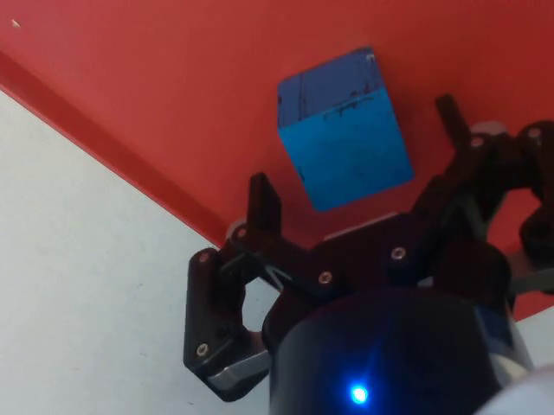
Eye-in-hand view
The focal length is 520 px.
From this vantage point, how far off is point (x=198, y=42)?
A. 257 millimetres
B. 83 millimetres
C. 147 millimetres
D. 452 millimetres
A
Between point (x=471, y=83) and point (x=541, y=322), how much farther out is the latter?
A. 67 millimetres
B. 41 millimetres
C. 110 millimetres
C
Depth of point (x=115, y=198) from the viewer?
A. 317 millimetres
B. 222 millimetres
A
From the camera's point of view, is point (x=125, y=323) more than 200 millimetres away?
A. Yes
B. No
A
Estimate the real-world distance between point (x=198, y=42) and point (x=125, y=323).
A. 219 millimetres
B. 449 millimetres
A
How far off is point (x=300, y=124) from point (x=541, y=322)?
A. 261 millimetres
B. 182 millimetres
A
Determine the distance from point (x=471, y=83) to point (x=115, y=198).
A. 209 millimetres
B. 99 millimetres
C. 441 millimetres
A
